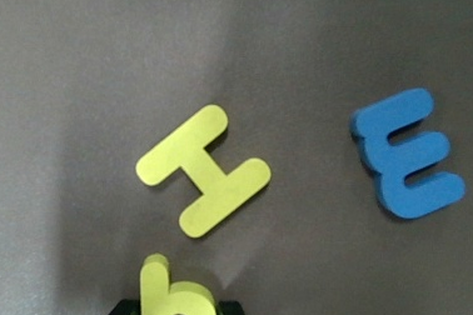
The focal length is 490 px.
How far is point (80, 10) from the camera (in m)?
0.149
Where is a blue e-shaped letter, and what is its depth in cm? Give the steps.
Pixel: (408, 154)
Opposite edges: (386, 99), (430, 213)
Apparent size = sqrt((430 - 386)^2 + (213 - 99)^2) = 122 px
True size ≈ 3.7 cm
Depth = focal length * true size / apparent size = 490 * 3.7 / 122 = 14.9 cm
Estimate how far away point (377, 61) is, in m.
0.150
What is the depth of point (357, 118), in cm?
14.5
